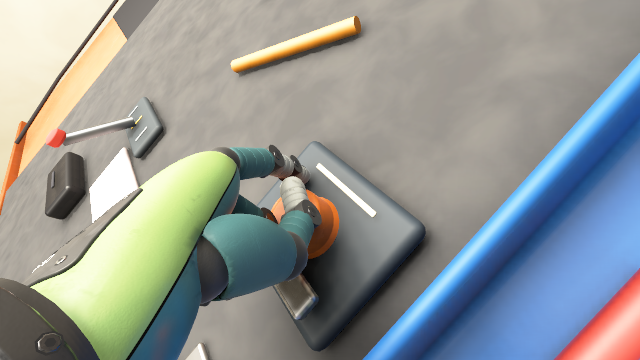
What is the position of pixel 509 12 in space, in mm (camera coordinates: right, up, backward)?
(134, 119, -210)

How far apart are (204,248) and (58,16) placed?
2.555 metres

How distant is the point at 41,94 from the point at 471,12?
266.0 centimetres

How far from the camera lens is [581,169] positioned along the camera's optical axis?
0.410ft

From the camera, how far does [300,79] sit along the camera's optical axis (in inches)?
12.13

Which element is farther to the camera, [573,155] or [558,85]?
[558,85]

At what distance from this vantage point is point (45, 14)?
70.49 inches

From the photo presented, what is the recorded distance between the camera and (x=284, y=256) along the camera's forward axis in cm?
11.5

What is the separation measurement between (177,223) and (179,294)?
21mm

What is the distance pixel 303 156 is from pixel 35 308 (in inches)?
7.49

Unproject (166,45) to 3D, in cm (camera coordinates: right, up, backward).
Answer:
(-30.3, 26.5, -58.5)

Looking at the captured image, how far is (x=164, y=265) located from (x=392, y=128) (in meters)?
0.184

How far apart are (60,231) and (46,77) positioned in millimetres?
2133

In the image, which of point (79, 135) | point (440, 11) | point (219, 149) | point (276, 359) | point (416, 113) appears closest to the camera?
point (219, 149)

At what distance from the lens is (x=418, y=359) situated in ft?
0.470

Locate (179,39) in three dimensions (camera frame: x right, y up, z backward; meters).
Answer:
(-0.264, 0.264, -0.559)

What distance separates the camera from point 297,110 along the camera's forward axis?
29.0cm

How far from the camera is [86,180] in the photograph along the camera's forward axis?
1.690 ft

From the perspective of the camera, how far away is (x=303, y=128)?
0.902 ft

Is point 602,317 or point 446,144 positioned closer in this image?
point 602,317

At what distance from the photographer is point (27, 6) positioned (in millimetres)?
1734

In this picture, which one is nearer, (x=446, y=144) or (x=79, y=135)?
(x=446, y=144)

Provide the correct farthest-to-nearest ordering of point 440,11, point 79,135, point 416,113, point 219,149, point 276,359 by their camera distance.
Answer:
point 79,135, point 440,11, point 416,113, point 276,359, point 219,149
